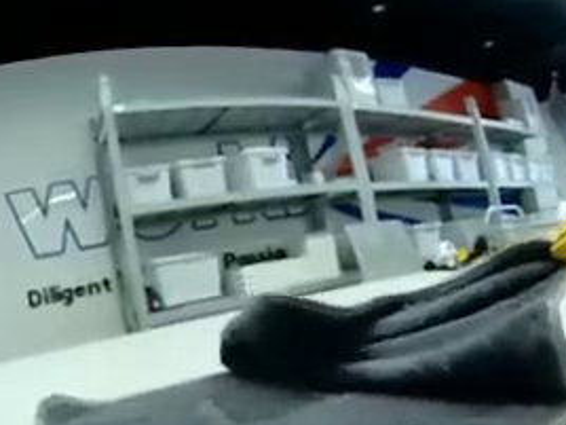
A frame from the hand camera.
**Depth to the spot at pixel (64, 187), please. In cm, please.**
The spot at pixel (64, 187) sits about 260.9 cm away.

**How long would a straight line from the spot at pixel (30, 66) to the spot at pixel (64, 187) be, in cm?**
Best guess: 95.1 cm.

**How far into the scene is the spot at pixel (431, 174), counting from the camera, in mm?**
3382 mm or so.

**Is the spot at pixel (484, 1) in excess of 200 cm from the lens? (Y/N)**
Y

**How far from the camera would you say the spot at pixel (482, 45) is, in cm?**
Estimated at 417.9 cm.

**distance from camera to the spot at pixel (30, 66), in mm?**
It's 2655 mm away.

